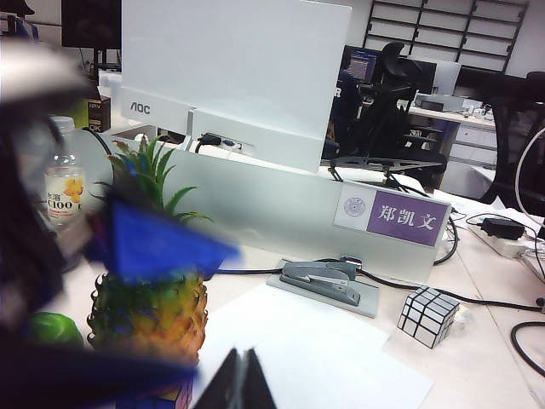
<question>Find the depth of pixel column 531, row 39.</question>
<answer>6.42 meters</answer>
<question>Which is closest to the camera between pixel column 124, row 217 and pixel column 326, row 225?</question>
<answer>Pixel column 124, row 217</answer>
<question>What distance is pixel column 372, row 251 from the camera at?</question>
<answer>0.71 meters</answer>
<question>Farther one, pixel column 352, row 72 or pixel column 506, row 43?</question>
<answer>Pixel column 506, row 43</answer>
